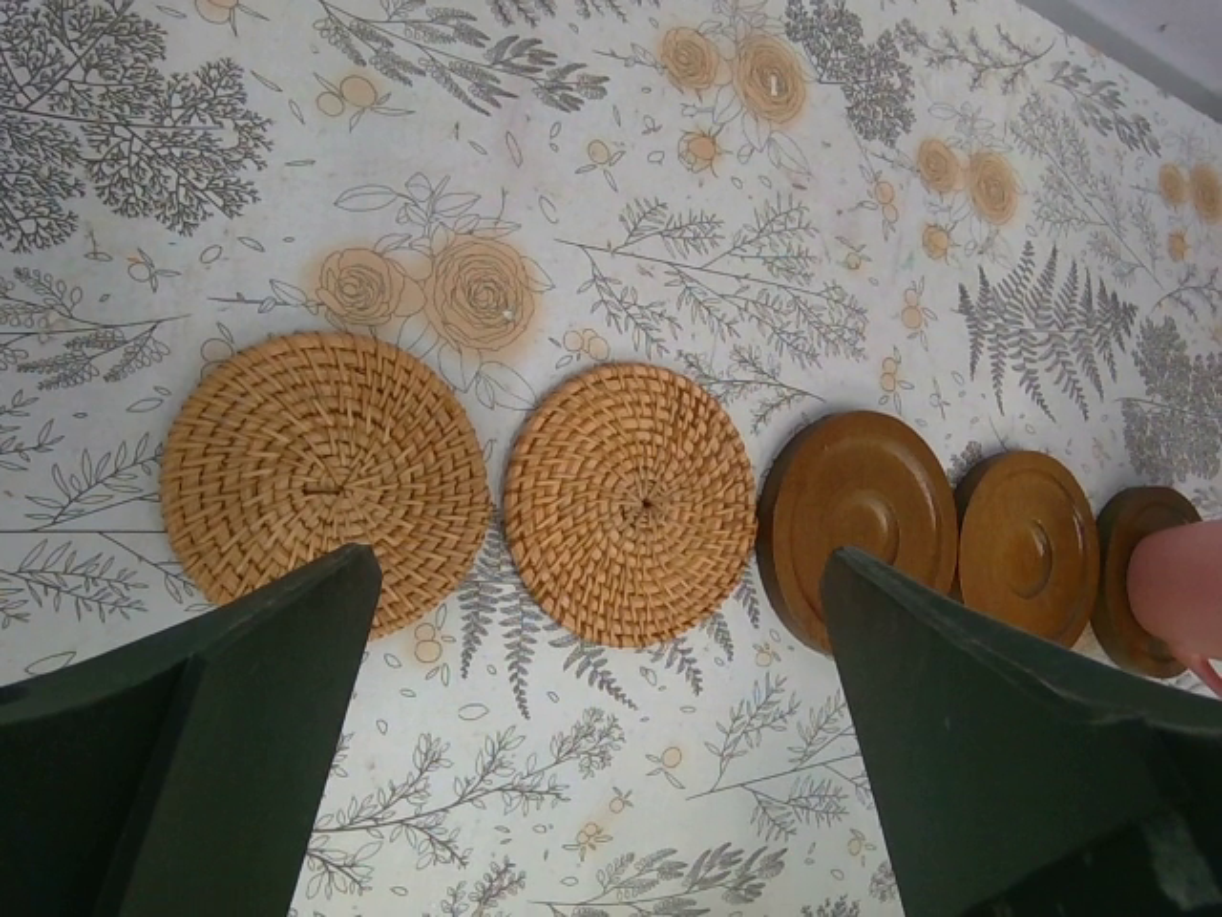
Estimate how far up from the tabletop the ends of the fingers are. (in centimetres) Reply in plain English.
The tool tip's height over the tabletop is 11.7 cm.
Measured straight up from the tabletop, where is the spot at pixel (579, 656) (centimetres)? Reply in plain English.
The spot at pixel (579, 656) is 0.0 cm above the tabletop.
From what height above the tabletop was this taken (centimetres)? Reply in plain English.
The lens's height over the tabletop is 25.3 cm.
